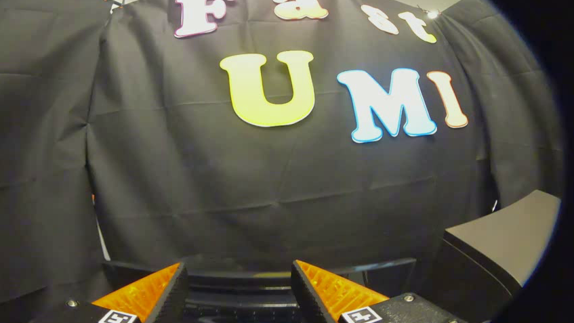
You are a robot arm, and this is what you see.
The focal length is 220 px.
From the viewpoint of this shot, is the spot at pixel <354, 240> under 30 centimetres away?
No

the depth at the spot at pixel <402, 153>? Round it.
Approx. 75 centimetres

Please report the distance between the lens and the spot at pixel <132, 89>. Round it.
Approx. 59 centimetres

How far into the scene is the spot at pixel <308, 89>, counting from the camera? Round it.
Approx. 75 centimetres

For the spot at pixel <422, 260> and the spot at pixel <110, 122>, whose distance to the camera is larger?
The spot at pixel <422, 260>

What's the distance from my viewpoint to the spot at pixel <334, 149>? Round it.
Approx. 74 centimetres

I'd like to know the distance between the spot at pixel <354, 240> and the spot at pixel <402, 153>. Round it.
Approx. 40 centimetres

